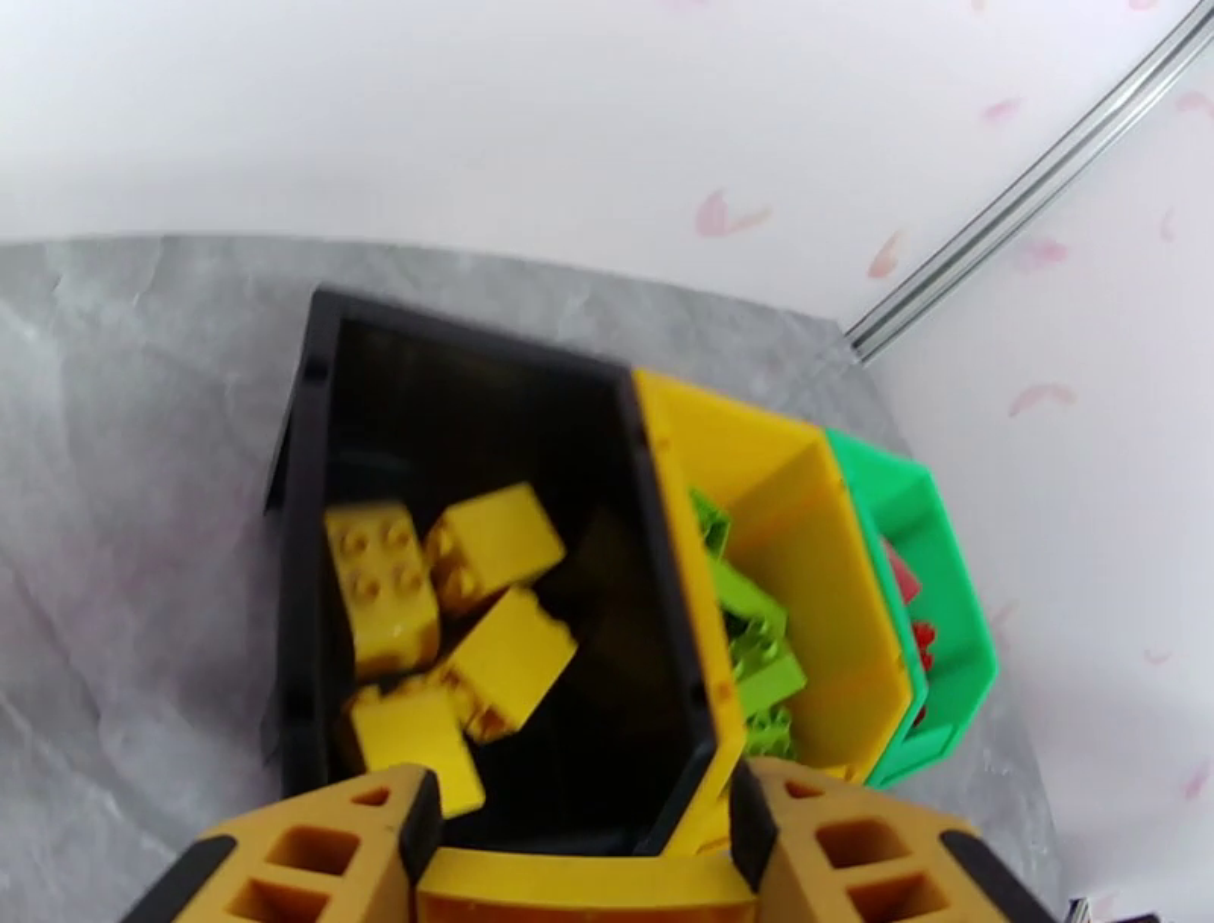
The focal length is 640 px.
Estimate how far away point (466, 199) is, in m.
0.314
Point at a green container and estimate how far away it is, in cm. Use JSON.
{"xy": [896, 495], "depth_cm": 36.7}
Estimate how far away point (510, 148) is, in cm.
29.3
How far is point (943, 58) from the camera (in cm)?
30.3
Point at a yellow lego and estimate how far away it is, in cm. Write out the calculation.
Pixel: (495, 539)
Opposite edges: (465, 501), (507, 587)
Size in pixels = sqrt((507 - 465)**2 + (587 - 501)**2) = 96 px
Physical size ~ 3.4 cm
Distance from the camera = focal length * physical size / size in pixels = 640 * 3.4 / 96 = 22.7 cm
